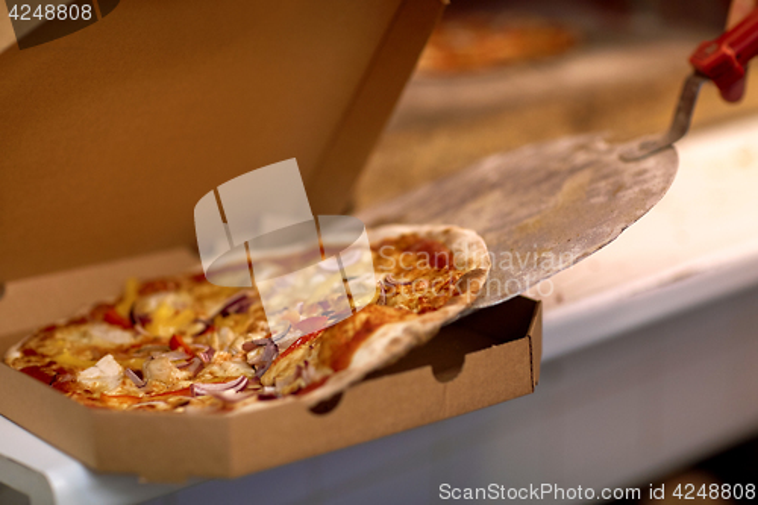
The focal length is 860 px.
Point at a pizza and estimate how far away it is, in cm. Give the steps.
Position in the image: (491, 41)
Opposite edges: (422, 53), (573, 32)
Size in the image = sqrt((573 - 422)^2 + (53 - 32)^2) = 152 px
Physical size: about 29.2 cm
Depth = focal length * physical size / size in the image = 860 * 29.2 / 152 = 165.2 cm
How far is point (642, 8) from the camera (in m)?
1.638
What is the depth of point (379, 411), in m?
0.442
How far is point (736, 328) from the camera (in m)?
0.736
